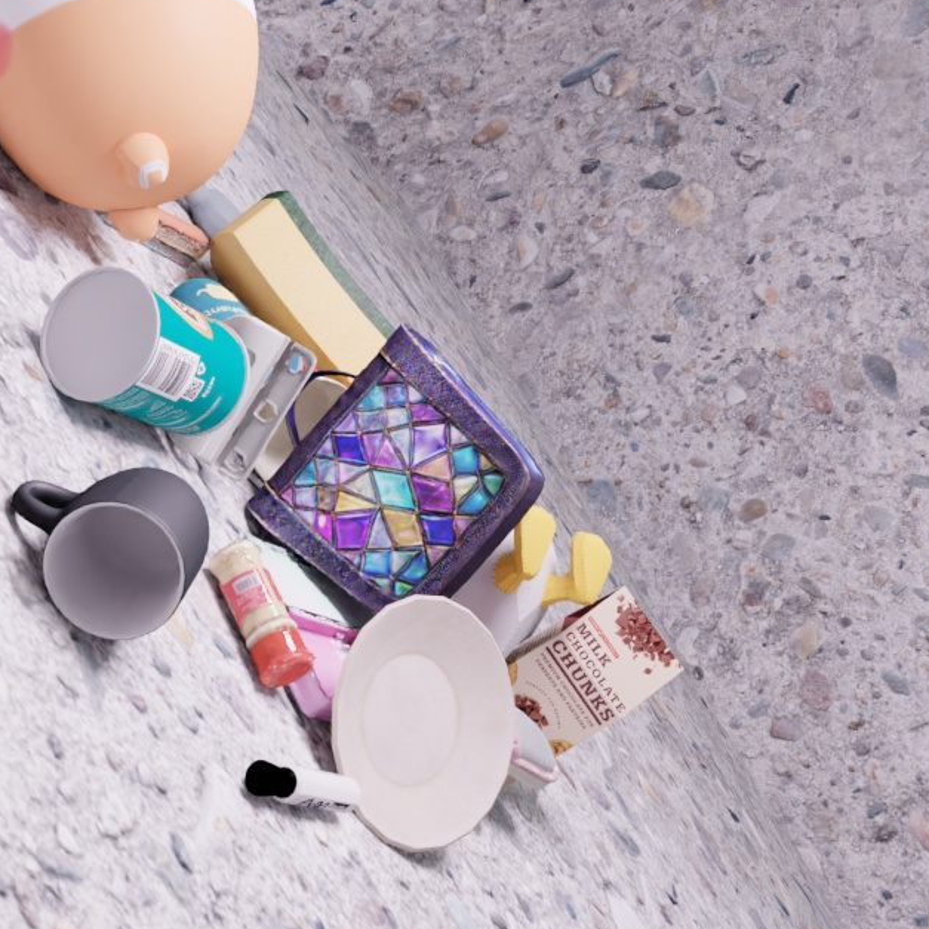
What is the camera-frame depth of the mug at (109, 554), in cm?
82.3
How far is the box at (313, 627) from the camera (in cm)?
111.8
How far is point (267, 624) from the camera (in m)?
0.971
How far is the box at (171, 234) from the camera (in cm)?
140.5
